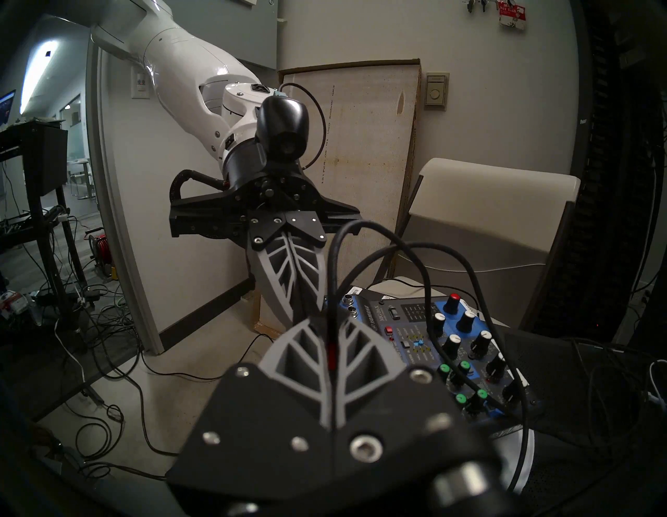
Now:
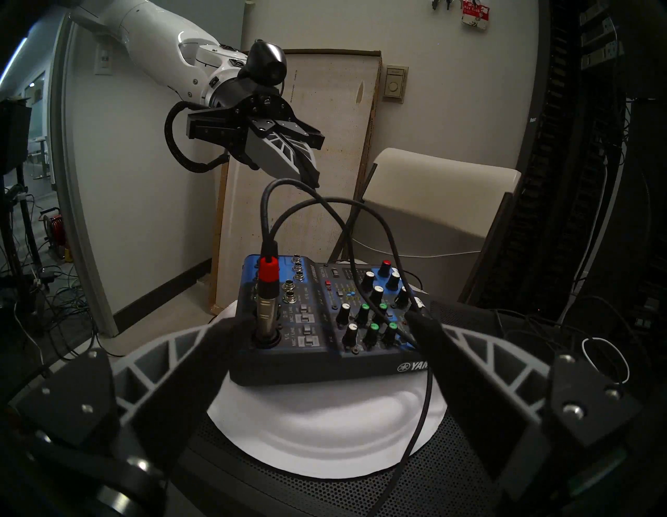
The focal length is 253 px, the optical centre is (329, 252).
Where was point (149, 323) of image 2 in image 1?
[194, 341]
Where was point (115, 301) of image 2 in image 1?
[161, 320]
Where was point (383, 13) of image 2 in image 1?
[418, 20]
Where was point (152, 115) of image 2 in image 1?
[193, 138]
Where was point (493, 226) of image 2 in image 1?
[557, 239]
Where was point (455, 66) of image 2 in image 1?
[498, 69]
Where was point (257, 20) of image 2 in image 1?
[291, 39]
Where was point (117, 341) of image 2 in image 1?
[162, 358]
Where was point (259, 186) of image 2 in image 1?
hidden
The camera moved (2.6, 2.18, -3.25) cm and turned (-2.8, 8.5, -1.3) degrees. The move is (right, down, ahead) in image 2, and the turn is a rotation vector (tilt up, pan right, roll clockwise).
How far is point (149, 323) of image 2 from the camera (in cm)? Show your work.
Same point in image 1: (194, 341)
Lens distortion: too large to triangulate
Depth by eye ~ 110.9 cm
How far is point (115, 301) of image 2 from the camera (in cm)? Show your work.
Same point in image 1: (161, 320)
Lens distortion: too large to triangulate
Depth by eye ~ 99.0 cm
